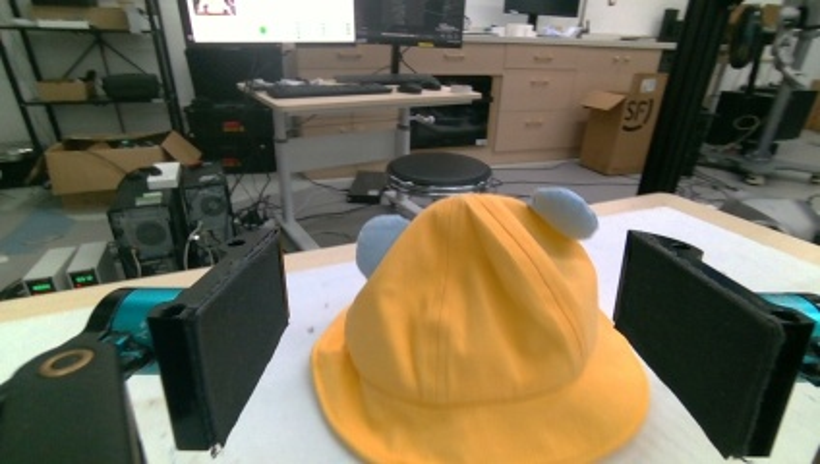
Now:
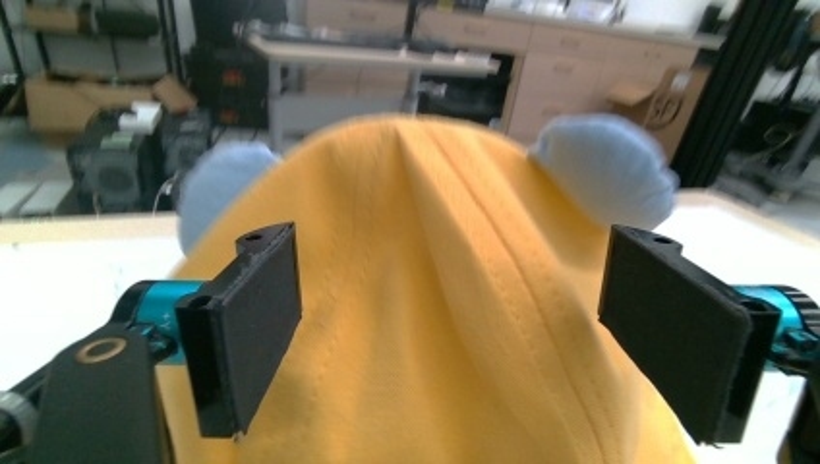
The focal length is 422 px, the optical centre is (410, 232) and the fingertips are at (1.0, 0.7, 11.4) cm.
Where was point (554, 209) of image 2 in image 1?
[543, 231]
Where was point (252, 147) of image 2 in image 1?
[391, 216]
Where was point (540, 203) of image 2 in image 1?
[536, 229]
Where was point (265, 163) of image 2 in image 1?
[403, 224]
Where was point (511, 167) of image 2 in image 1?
[520, 213]
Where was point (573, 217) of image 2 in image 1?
[553, 234]
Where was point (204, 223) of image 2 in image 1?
[377, 256]
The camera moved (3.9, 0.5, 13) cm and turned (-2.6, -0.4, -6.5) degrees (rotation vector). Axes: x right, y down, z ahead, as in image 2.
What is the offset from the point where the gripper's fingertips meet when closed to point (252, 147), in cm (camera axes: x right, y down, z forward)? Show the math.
Match in image 1: (391, 216)
Lens distortion: small
Corrected for the turn = (391, 216) rotated by (2.6, 0.4, 6.5) degrees = (397, 195)
Shift in x = 397 - 252 = 145 px
Pixels from centre = 397 - 410 = -13 px
Depth = (focal length × move right - pixels from centre × move ahead) / shift = (422 × 3.9 - (-13) × 13) / 145 = (1645.8 - (-169)) / 145 = 1814.8 / 145 = 12.5 cm
Right of the camera = (x - centre x) × depth / focal length = (252 - 410) × 12.5 / 422 = -4.7 cm
Down from the camera = (y - centre y) × depth / focal length = (147 - 232) × 12.5 / 422 = -2.5 cm
From the fingertips = (right, down, depth) - fingertips = (-4.7, -2.5, 12.5) - (1.0, 0.7, 11.4) = (-5.7, -3.2, 1.1) cm
If I closed now, would that point be between the fingertips? no
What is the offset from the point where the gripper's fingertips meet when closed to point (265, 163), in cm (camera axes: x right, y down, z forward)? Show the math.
Match in image 1: (403, 224)
Lens distortion: small
Corrected for the turn = (403, 224) rotated by (2.6, 0.4, 6.5) degrees = (408, 204)
Shift in x = 408 - 265 = 143 px
Pixels from centre = 408 - 410 = -2 px
Depth = (focal length × move right - pixels from centre × move ahead) / shift = (422 × 3.9 - (-2) × 13) / 143 = (1645.8 - (-26)) / 143 = 1671.8 / 143 = 11.7 cm
Right of the camera = (x - centre x) × depth / focal length = (265 - 410) × 11.7 / 422 = -4.0 cm
Down from the camera = (y - centre y) × depth / focal length = (163 - 232) × 11.7 / 422 = -1.9 cm
From the fingertips = (right, down, depth) - fingertips = (-4.0, -1.9, 11.7) - (1.0, 0.7, 11.4) = (-5.0, -2.6, 0.3) cm
If I closed now, would that point be between the fingertips? no
